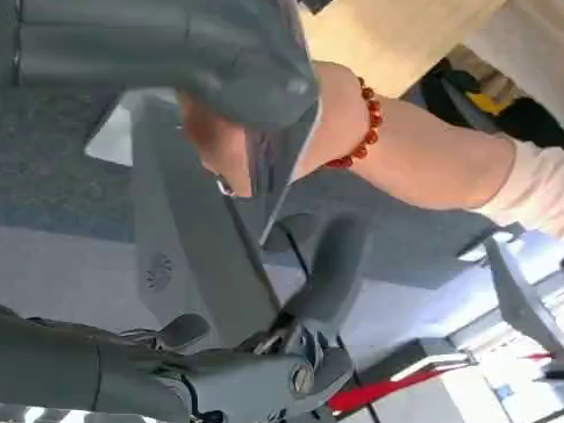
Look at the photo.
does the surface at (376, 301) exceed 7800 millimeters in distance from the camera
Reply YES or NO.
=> NO
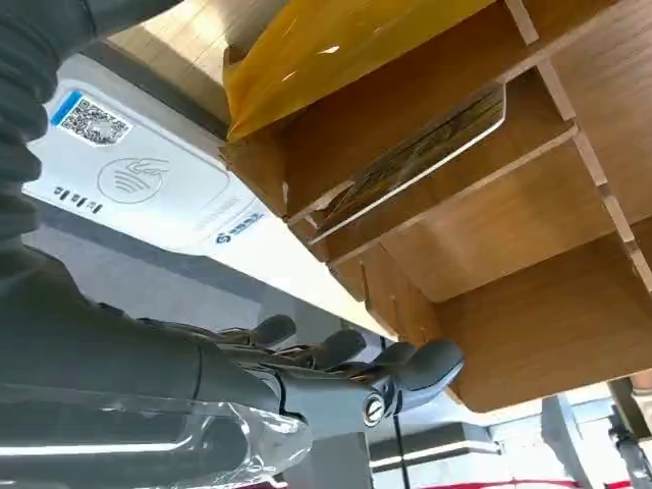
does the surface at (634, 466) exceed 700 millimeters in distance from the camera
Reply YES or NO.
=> YES
